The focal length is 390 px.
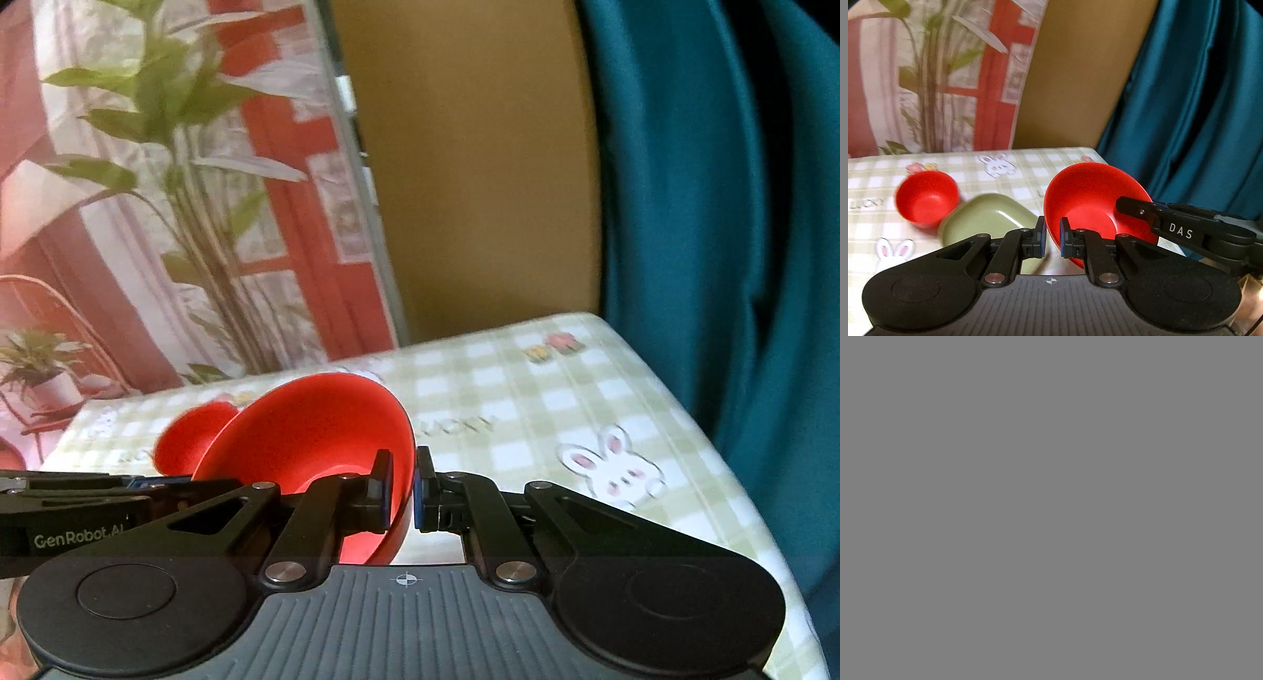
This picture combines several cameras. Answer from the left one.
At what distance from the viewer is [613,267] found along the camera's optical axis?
47.1 centimetres

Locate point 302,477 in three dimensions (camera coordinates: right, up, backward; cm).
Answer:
(-4.8, -5.3, -18.0)

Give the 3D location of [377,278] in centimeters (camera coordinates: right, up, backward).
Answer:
(-3.3, 11.7, -50.4)

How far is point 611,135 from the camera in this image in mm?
361

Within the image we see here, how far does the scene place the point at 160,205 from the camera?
1.353ft

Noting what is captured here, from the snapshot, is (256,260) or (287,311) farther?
(287,311)

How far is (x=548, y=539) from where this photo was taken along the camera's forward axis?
6.9 centimetres

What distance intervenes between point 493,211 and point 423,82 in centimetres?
18.6

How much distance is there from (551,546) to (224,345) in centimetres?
59.7

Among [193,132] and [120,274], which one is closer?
[193,132]

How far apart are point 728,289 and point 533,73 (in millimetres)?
331

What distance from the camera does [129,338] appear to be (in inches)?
21.48

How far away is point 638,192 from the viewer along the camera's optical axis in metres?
0.362

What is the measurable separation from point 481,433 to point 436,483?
28.1cm

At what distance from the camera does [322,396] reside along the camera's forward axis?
0.176m

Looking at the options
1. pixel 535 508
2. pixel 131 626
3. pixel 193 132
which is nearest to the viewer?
pixel 131 626

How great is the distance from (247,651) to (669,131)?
19.08 inches

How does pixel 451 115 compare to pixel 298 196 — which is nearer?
pixel 451 115

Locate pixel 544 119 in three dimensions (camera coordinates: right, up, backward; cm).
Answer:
(17.1, 29.9, -38.2)

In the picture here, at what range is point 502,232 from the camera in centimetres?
47.5

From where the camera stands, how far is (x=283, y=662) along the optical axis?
0.038 metres

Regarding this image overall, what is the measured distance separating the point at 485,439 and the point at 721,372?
29.7cm

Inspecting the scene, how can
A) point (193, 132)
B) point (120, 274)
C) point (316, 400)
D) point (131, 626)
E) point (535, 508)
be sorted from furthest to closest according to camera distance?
point (120, 274), point (193, 132), point (316, 400), point (535, 508), point (131, 626)
